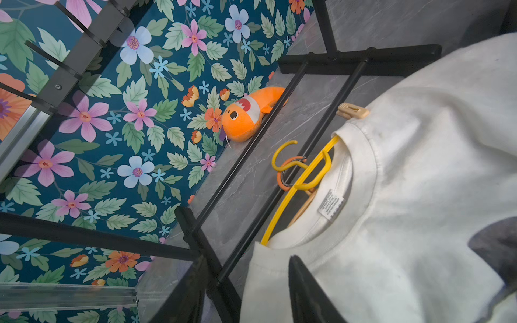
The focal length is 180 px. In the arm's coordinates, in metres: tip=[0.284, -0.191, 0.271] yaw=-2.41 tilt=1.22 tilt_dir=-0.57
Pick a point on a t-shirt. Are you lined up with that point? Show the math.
T-shirt: at (412, 256)
Where the gripper would land if lowered vertically: (321, 285)
Offset right in the picture ≈ 0.075 m
Offset up in the picture ≈ 0.013 m
Picture right, in the arm's axes = (cos(yaw), sin(yaw)) = (cos(-2.41), sin(-2.41)) = (-0.744, -0.668)
Picture up, in the arm's axes = (-sin(yaw), cos(yaw)) = (0.668, -0.744)
Move = offset right * picture right + offset up * picture up = 0.075 * (-0.744, -0.668) + 0.013 * (0.668, -0.744) = (-0.047, -0.060) m
Target = tip + move = (0.284, -0.191) + (-0.047, -0.060) = (0.237, -0.251) m
Length of the move = sqrt((-0.047)^2 + (-0.060)^2) = 0.076 m
Lined up (within 0.02 m)? 0.076 >= 0.02, so no
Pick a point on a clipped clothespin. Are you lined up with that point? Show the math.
Clipped clothespin: at (349, 111)
Where the gripper would land if lowered vertically: (321, 285)
Offset right in the picture ≈ 0.083 m
Offset up in the picture ≈ 0.193 m
Picture right, in the arm's axes = (cos(yaw), sin(yaw)) = (cos(-2.41), sin(-2.41)) = (-0.744, -0.668)
Picture up, in the arm's axes = (-sin(yaw), cos(yaw)) = (0.668, -0.744)
Move = offset right * picture right + offset up * picture up = 0.083 * (-0.744, -0.668) + 0.193 * (0.668, -0.744) = (0.067, -0.199) m
Target = tip + move = (0.284, -0.191) + (0.067, -0.199) = (0.351, -0.390) m
Length of the move = sqrt(0.067^2 + (-0.199)^2) = 0.210 m
Lined up (within 0.02 m)? 0.210 >= 0.02, so no
